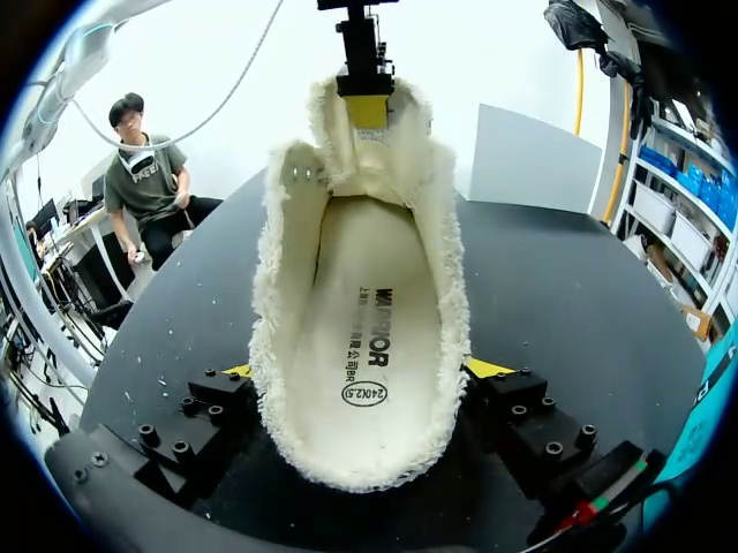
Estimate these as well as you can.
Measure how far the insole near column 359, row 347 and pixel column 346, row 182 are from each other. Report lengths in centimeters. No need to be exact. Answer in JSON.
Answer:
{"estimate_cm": 12}
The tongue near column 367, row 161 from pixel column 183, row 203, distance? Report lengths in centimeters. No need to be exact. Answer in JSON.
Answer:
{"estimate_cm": 120}
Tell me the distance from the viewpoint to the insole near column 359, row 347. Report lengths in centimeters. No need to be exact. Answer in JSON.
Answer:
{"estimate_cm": 11}
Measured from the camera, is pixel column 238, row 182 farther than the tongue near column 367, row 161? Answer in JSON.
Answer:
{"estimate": true}
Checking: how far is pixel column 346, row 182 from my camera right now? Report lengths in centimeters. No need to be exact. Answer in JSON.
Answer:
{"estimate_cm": 17}
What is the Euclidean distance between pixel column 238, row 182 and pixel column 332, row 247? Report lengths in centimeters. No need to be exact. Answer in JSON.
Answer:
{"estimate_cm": 159}
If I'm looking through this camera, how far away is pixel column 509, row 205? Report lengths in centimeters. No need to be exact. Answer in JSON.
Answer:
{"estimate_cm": 31}
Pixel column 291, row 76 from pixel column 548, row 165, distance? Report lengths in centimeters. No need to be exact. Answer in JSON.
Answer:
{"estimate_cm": 141}
